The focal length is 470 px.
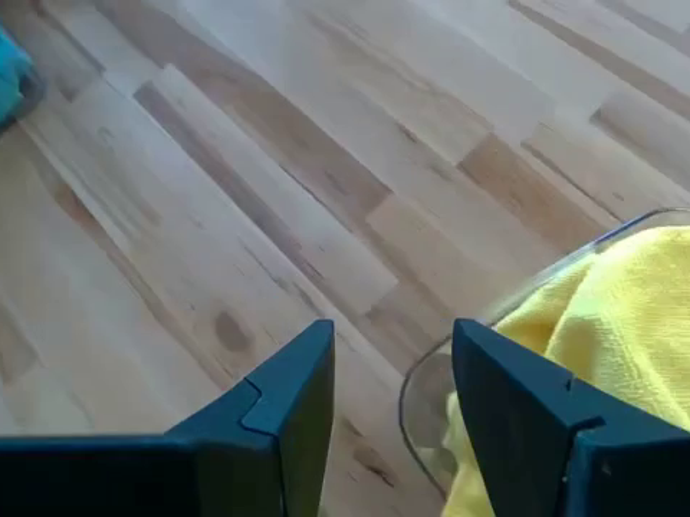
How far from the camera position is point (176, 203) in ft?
1.203

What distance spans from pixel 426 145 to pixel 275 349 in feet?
0.604

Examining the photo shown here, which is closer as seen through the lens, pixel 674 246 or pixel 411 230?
pixel 674 246

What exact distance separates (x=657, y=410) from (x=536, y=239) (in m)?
0.173

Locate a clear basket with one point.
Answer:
[536,282]

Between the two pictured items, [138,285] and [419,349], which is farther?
[138,285]

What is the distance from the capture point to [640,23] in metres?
0.346

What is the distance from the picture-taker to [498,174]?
0.331 meters

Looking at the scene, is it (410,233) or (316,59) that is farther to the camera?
(316,59)

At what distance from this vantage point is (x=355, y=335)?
0.315 metres

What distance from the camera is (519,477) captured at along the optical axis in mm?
73

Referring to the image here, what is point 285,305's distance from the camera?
328 mm

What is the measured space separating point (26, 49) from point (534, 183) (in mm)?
469

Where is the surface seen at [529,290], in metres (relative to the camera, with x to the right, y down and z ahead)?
(0.122, 0.021, 0.304)

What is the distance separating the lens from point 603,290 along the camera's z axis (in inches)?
6.98

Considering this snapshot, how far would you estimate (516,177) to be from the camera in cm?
32.8

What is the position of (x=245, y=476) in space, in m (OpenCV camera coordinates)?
(-0.010, 0.022, 0.046)

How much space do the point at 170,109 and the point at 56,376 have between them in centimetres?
22.6
